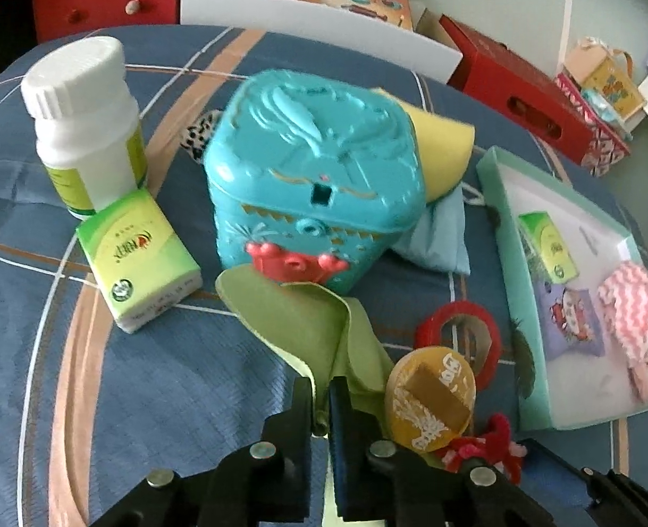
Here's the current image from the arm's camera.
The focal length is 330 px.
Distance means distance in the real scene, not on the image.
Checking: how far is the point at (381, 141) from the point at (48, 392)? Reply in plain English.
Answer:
Estimated: 19.1 cm.
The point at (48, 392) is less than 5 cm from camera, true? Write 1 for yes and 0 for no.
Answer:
0
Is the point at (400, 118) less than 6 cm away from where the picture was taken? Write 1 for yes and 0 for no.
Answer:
0
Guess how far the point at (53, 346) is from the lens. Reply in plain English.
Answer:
Approximately 12.1 cm.
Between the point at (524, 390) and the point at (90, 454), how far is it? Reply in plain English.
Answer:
Estimated: 24.5 cm.
